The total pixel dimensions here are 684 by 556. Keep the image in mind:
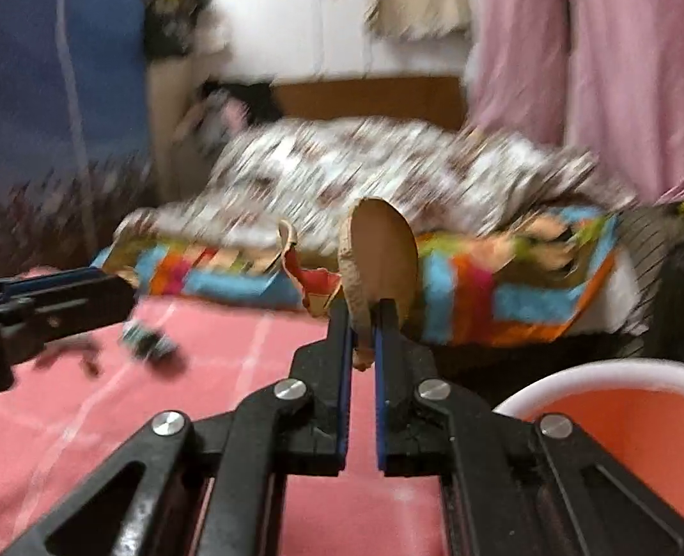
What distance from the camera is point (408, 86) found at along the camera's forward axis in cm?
240.2

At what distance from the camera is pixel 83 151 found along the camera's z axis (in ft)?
3.926

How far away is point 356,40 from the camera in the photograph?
2.351m

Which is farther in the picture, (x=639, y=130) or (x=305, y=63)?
(x=305, y=63)

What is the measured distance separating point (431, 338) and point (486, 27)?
5.168 feet

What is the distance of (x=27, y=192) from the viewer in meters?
0.921

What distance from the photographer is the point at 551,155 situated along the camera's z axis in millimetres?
979

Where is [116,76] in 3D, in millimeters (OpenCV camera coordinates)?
(-1051, -864, 1400)

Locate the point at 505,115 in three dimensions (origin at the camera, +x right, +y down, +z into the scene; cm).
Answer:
(68.8, -66.4, 144.2)

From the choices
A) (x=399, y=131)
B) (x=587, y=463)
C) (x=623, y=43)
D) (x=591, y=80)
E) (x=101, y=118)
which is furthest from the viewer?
(x=399, y=131)

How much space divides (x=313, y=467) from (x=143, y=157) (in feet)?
6.642

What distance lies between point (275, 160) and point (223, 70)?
1.625 meters

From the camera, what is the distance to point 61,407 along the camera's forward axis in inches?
8.78

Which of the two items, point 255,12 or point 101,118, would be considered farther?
point 255,12

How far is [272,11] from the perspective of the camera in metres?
2.268

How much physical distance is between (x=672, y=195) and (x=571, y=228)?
0.336 metres

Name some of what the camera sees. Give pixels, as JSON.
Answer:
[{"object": "tan peel", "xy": [378, 255]}]

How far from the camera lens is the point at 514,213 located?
0.892 m
